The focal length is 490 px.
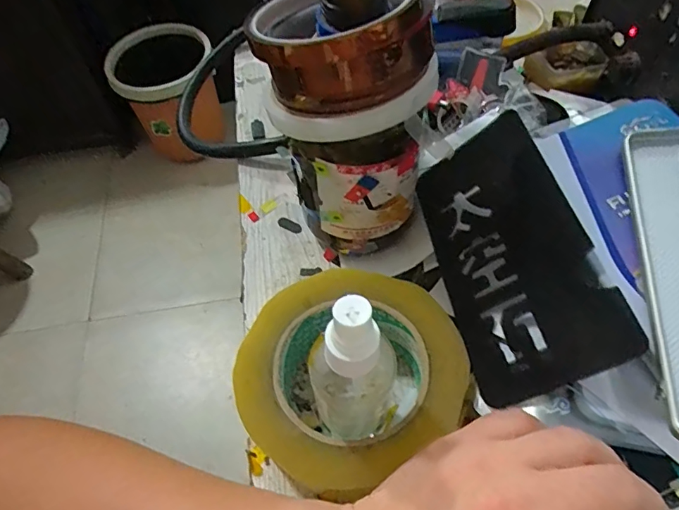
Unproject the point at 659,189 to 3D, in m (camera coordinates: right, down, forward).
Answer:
(0.174, -0.035, 0.263)

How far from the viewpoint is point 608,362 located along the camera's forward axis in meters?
0.221

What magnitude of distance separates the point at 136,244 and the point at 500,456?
1279mm

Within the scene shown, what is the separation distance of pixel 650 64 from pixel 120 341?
1.174 meters

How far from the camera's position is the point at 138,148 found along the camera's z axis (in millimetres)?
1557

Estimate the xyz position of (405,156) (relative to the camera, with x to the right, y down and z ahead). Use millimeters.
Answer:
(38, -56, 277)

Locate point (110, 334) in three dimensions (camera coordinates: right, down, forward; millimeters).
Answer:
(-556, 194, 1181)

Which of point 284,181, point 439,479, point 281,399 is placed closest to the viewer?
point 439,479

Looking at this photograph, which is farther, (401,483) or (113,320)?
(113,320)

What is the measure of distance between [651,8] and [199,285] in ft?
3.569

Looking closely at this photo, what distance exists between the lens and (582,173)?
28.1cm

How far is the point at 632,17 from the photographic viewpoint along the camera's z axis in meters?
0.387

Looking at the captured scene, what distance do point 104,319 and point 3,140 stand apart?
2.019 ft

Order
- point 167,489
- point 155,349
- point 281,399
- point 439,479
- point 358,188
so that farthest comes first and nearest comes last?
1. point 155,349
2. point 358,188
3. point 281,399
4. point 167,489
5. point 439,479

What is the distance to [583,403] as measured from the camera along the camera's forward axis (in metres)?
0.235

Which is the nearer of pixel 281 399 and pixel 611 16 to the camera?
pixel 281 399

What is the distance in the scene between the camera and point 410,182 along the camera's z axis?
1.012 ft

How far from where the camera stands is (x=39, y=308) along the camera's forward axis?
1.182 meters

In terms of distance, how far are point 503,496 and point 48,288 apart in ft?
4.224

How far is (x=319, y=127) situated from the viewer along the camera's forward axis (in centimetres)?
24.6

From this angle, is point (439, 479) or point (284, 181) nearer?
point (439, 479)

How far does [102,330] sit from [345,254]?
103.2 centimetres

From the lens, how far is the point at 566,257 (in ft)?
0.829
